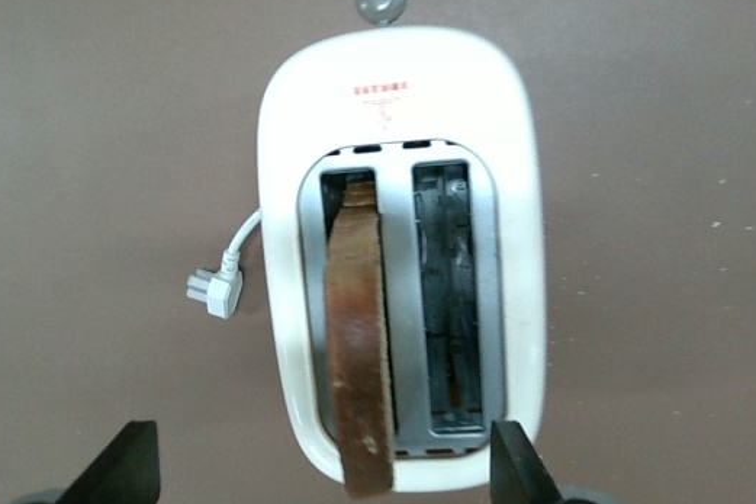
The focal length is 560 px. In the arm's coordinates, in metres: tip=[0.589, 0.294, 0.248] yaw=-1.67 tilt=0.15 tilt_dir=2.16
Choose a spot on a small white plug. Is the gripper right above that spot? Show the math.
Small white plug: at (215, 289)
Going straight down, the gripper lands at: (340, 389)
Offset right in the picture ≈ -0.125 m
Offset up in the picture ≈ -0.033 m, after correcting for the viewing angle (in raw pixels, the point is above the landing spot)
Picture right, in the arm's axes = (cos(yaw), sin(yaw)) = (cos(-1.67), sin(-1.67)) = (-0.099, -0.995)
Picture up, in the arm's axes = (-sin(yaw), cos(yaw)) = (0.995, -0.099)
Move = offset right * picture right + offset up * picture up = -0.125 * (-0.099, -0.995) + (-0.033) * (0.995, -0.099) = (-0.020, 0.128) m
New position = tip + move = (0.589, 0.294) + (-0.020, 0.128) = (0.569, 0.422) m
Length of the move = sqrt((-0.020)^2 + 0.128^2) = 0.130 m
Lined up (within 0.02 m)? 0.130 >= 0.02, so no
